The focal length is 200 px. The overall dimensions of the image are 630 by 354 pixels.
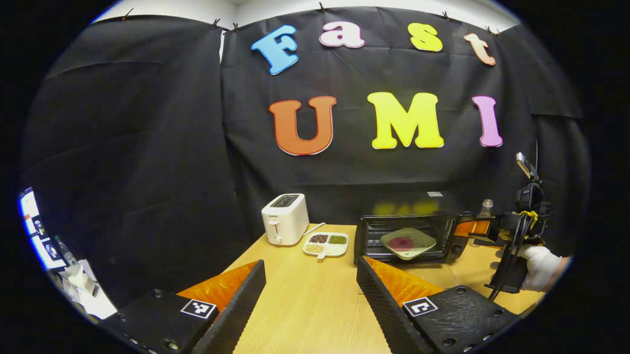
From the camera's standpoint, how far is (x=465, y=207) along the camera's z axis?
40.2 centimetres

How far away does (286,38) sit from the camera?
724 mm

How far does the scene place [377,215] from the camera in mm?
440

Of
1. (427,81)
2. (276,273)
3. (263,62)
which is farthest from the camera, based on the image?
(263,62)

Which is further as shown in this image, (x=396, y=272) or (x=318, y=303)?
(x=318, y=303)

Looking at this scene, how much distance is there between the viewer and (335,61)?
2.377ft

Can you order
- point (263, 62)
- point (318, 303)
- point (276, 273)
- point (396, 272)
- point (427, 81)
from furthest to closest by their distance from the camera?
point (263, 62), point (427, 81), point (276, 273), point (318, 303), point (396, 272)

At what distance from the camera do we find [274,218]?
2.016 feet

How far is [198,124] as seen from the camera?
708mm

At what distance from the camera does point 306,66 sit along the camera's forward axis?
29.75 inches

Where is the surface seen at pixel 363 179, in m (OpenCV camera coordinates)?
(0.202, 0.010, 0.796)

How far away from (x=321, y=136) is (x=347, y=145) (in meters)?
0.12

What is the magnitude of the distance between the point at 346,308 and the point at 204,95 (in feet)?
3.36

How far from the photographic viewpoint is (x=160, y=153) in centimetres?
57.4

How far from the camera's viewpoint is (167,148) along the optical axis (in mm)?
597

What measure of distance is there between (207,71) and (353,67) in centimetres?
68.9

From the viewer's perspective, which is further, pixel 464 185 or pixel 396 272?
pixel 464 185

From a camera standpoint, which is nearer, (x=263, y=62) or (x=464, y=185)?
(x=464, y=185)

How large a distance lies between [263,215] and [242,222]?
37.7 cm

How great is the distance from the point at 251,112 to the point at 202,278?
0.94 meters

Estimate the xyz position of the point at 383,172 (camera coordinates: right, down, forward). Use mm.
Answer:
(286, -22, 777)

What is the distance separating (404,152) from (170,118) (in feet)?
3.24

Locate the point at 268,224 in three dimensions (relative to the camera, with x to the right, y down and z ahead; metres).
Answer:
(-0.159, 0.183, 0.625)
